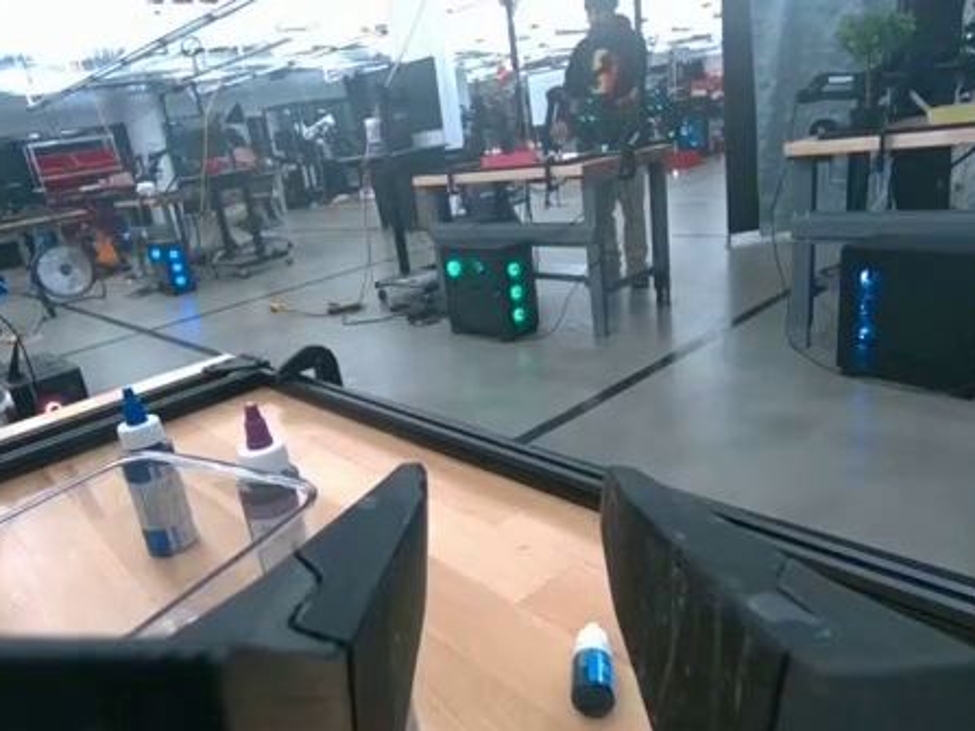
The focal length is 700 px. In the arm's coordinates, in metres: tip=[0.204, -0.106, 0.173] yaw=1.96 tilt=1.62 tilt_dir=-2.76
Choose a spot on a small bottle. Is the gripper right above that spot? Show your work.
Small bottle: at (592, 664)
Where the gripper would land: below the picture
Offset right in the picture ≈ 0.030 m
Offset up in the picture ≈ 0.161 m
Picture right, in the arm's axes = (cos(yaw), sin(yaw)) = (cos(1.96), sin(1.96)) = (-0.379, 0.925)
Picture up, in the arm's axes = (-sin(yaw), cos(yaw)) = (-0.925, -0.379)
Move = offset right × picture right + offset up × picture up = 0.030 × (-0.379, 0.925) + 0.161 × (-0.925, -0.379) = (-0.160, -0.033) m
New position = tip + move = (0.204, -0.106) + (-0.160, -0.033) = (0.044, -0.139) m
Distance to move = √((-0.160)² + (-0.033)²) = 0.163 m
Lined up (within 0.02 m)? 0.163 ≥ 0.02, so no
